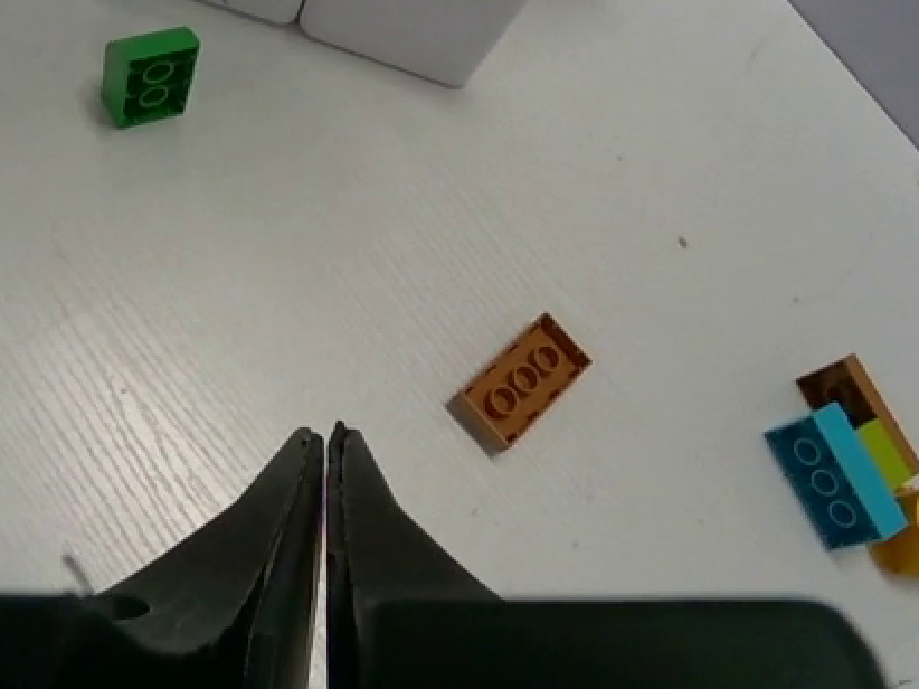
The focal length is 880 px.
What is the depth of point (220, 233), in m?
0.376
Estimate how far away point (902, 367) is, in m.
0.481
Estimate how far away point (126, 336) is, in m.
0.346
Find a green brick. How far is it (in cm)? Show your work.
Location: (150, 72)
Opposite edges: (101, 88), (193, 68)
Size in pixels = √((193 - 101)² + (88 - 68)²) = 94 px
Actual size ≈ 4.0 cm
Depth = focal length × actual size / size in pixels = 880 × 4.0 / 94 = 37.4 cm
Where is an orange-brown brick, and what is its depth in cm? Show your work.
Location: (519, 381)
Opposite edges: (495, 360), (545, 410)
Size in pixels = √((545 - 495)² + (410 - 360)²) = 71 px
Actual size ≈ 3.1 cm
Depth = focal length × actual size / size in pixels = 880 × 3.1 / 71 = 38.4 cm
